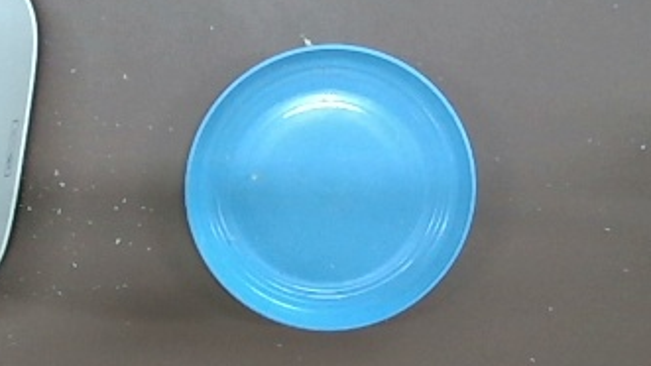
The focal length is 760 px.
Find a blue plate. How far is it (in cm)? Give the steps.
Pixel: (331, 182)
Endpoints: (185, 187), (474, 187)
Size in pixels = 474 - 185 = 289 px
Physical size ≈ 19.7 cm
Distance = focal length · physical size / size in pixels = 760 · 19.7 / 289 = 51.8 cm
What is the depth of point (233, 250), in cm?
54.1
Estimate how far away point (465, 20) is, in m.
0.524
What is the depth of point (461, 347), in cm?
56.6
